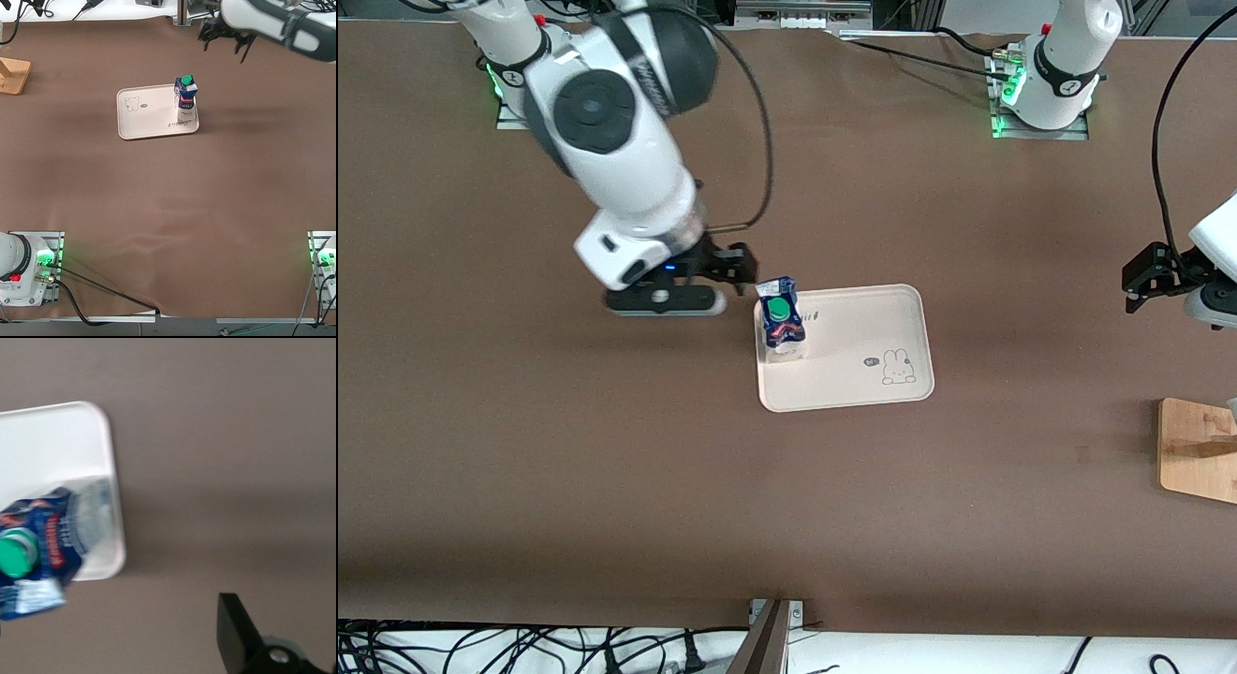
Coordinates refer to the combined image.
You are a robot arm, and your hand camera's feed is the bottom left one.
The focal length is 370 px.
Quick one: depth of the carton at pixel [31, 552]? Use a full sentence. The carton at pixel [31, 552] sits 0.291 m from the camera.
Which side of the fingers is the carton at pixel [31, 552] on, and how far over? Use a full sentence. The left/right gap between the gripper fingers and the carton at pixel [31, 552] measures 0.071 m left.
